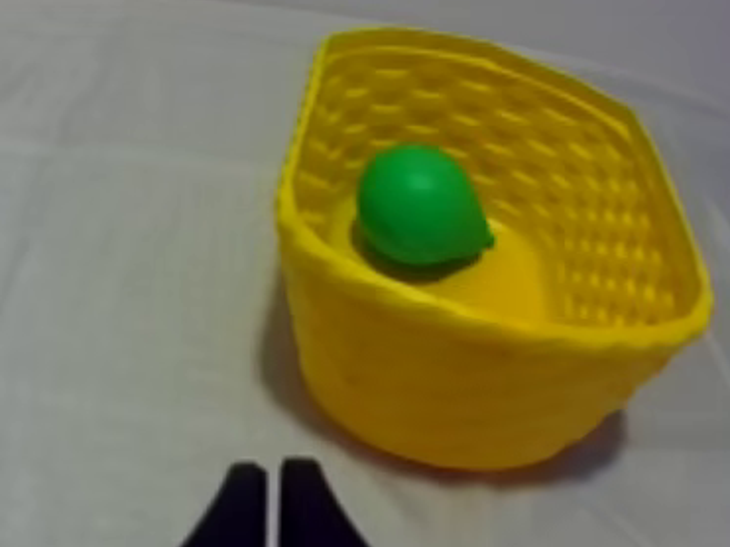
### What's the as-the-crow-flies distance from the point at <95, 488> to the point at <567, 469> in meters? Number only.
0.206

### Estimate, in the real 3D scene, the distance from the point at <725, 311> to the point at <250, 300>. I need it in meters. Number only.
0.301

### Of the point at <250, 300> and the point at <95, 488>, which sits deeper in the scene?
point at <250, 300>

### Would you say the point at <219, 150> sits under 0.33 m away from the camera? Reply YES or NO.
NO

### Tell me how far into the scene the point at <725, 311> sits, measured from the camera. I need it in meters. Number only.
0.455

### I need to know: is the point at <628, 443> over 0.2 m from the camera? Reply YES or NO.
YES

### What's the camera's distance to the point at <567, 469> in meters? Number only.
0.333

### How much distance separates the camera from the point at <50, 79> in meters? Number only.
0.471

